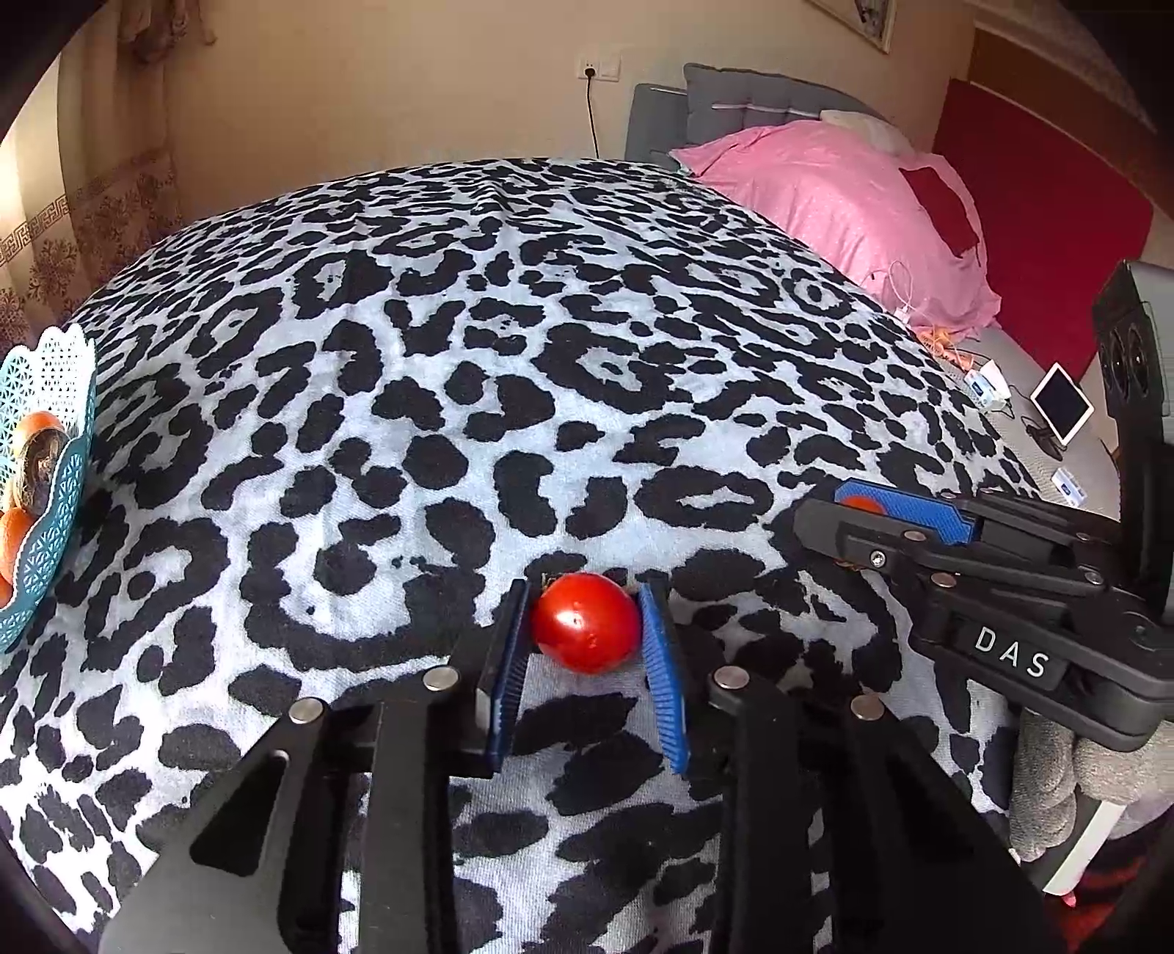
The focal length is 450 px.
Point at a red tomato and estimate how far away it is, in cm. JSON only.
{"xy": [585, 621], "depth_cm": 10.7}
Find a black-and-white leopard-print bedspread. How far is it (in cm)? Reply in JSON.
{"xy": [376, 398], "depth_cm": 17.9}
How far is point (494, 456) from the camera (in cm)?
16.7
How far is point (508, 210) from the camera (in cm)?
31.5
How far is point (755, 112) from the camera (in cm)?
121.8
